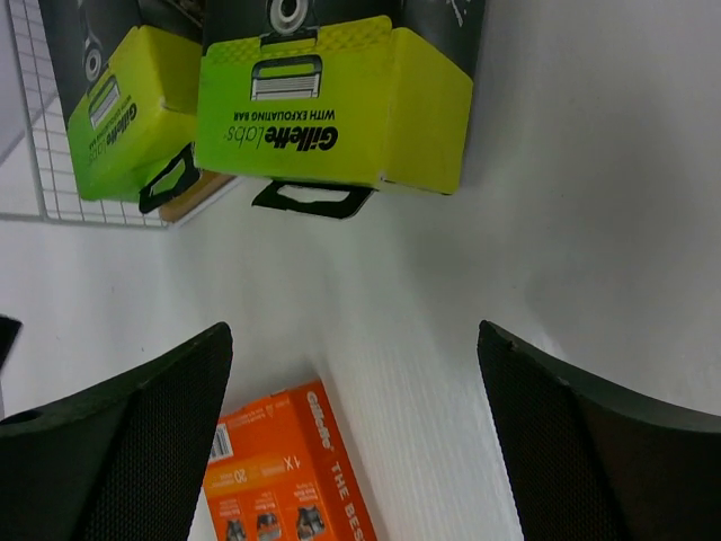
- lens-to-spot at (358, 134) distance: 0.14 meters
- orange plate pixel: no orange plate in view
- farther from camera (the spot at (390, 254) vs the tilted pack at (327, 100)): the spot at (390, 254)
